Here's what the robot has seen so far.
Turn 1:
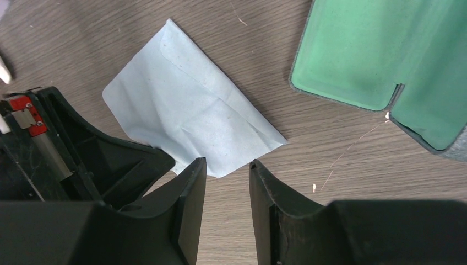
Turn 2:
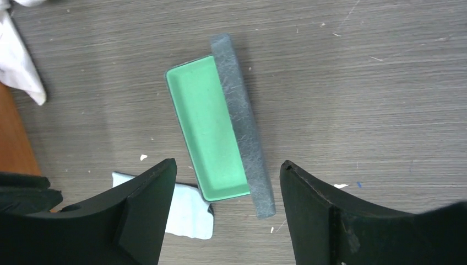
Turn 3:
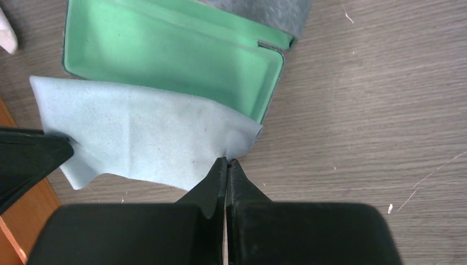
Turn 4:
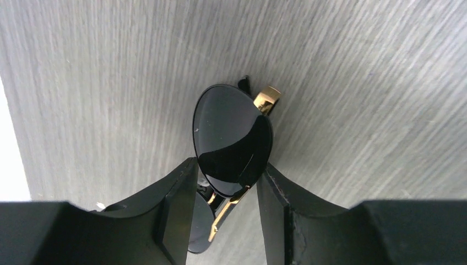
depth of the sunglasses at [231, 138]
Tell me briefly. Close to 132 mm.
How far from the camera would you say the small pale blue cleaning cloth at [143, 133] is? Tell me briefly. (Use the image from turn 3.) Roughly 149 mm from the viewpoint.
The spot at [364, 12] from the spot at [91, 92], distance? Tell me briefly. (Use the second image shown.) I'd say 324 mm.
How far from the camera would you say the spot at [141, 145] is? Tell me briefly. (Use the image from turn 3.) The camera is 152 mm from the spot at [141, 145].
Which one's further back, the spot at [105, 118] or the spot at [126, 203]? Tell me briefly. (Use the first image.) Probably the spot at [105, 118].
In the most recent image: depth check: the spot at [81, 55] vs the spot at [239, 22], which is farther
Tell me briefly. Farther: the spot at [81, 55]
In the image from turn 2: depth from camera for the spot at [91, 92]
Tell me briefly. I'd say 297 mm.
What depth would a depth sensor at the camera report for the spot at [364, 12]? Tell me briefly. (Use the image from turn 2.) About 239 mm from the camera.
